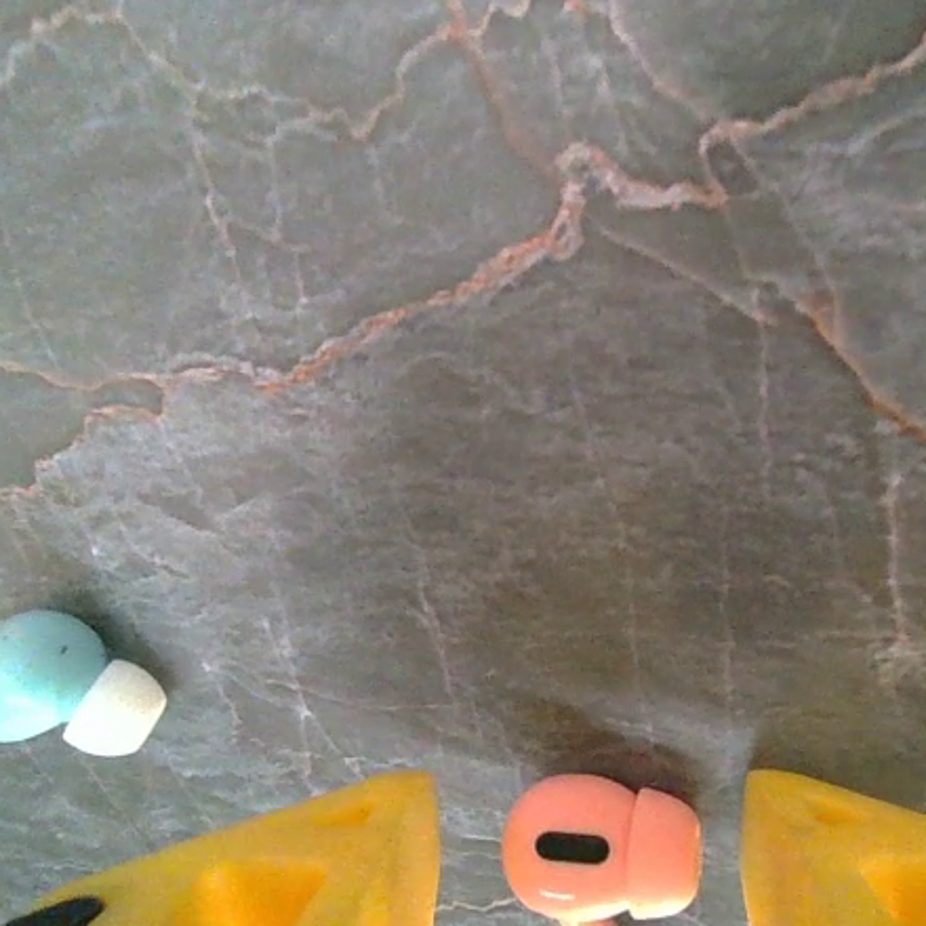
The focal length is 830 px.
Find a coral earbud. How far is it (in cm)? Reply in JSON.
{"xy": [600, 851], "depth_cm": 9.0}
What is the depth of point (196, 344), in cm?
8.8
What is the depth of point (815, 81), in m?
0.062
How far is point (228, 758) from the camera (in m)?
0.116
